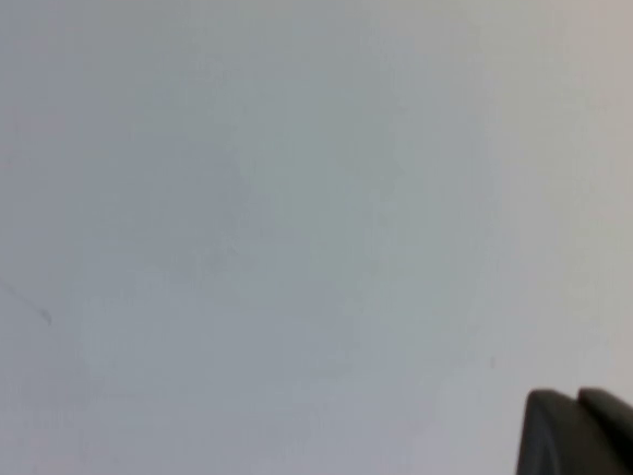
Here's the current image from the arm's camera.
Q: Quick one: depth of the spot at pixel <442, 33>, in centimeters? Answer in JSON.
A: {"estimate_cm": 47.1}
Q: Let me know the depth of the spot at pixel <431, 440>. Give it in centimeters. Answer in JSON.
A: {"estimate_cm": 55.5}
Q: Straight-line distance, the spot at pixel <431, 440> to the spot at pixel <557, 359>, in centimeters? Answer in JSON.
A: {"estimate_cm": 12.3}
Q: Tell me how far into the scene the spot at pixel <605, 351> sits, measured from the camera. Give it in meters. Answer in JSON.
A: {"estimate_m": 0.548}
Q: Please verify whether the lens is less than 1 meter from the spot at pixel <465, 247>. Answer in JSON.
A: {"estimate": true}
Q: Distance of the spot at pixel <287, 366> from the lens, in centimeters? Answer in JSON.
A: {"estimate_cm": 53.0}
